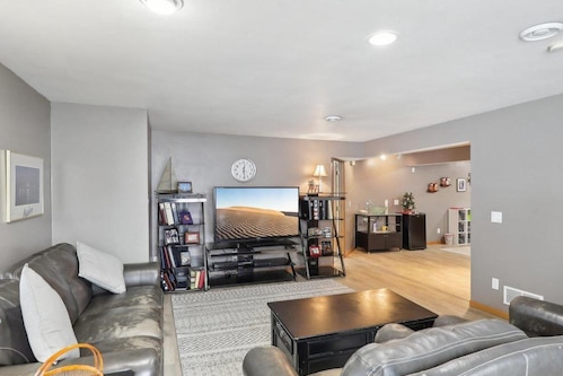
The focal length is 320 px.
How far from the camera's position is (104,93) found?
9.76ft

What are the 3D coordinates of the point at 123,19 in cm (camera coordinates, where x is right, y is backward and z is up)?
(-84, -168, 89)

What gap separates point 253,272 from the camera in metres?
5.15

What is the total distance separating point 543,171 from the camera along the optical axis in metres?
3.27

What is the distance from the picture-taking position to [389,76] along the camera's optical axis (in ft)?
8.55

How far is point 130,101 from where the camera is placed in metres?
3.25

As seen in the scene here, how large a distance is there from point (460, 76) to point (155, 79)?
249cm

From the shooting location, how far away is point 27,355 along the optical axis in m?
1.58

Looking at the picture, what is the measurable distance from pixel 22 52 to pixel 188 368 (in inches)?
101

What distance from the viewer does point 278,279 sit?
4887mm

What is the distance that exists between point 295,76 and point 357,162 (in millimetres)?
4779

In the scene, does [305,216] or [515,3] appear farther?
[305,216]

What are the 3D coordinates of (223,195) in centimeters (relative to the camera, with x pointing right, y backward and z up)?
(-90, -496, -13)

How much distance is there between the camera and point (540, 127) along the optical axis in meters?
3.29

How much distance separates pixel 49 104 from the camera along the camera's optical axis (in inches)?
127

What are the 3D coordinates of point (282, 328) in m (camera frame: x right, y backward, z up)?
(0.01, -2.30, -1.01)

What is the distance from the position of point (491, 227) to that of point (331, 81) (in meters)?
2.64

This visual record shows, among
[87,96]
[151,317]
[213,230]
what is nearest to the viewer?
[151,317]

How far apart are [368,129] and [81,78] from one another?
3775 millimetres

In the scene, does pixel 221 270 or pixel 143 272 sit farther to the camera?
pixel 221 270

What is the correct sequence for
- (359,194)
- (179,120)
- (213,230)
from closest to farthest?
(179,120) < (213,230) < (359,194)

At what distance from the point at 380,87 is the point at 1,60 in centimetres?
294
